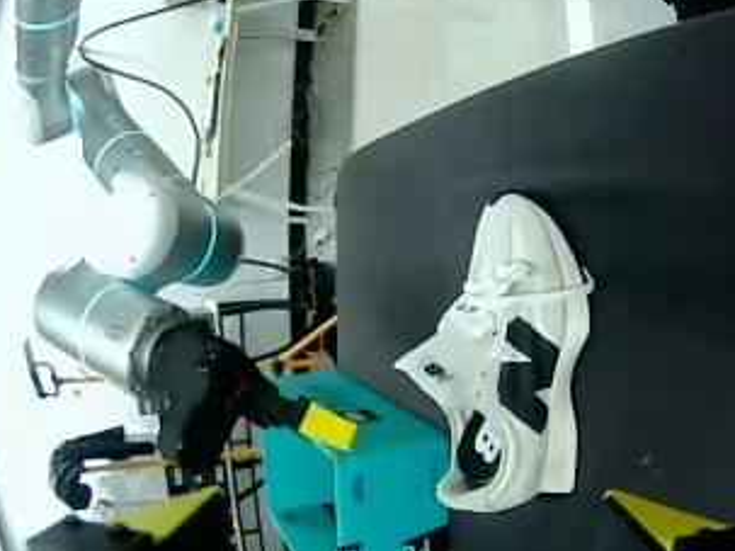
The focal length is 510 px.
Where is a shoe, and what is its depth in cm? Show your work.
Position in the image: (496, 367)
Endpoints: (477, 511), (506, 195)
Size in the image = √((506 - 477)² + (511 - 195)²) = 317 px
Real size ≈ 28.1 cm
Depth = focal length · real size / size in the image = 510 · 28.1 / 317 = 45.2 cm
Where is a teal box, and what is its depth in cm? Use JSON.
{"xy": [360, 515], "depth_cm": 58.2}
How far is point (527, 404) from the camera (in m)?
0.417
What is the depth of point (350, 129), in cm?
275.7
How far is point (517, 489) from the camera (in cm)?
42.1
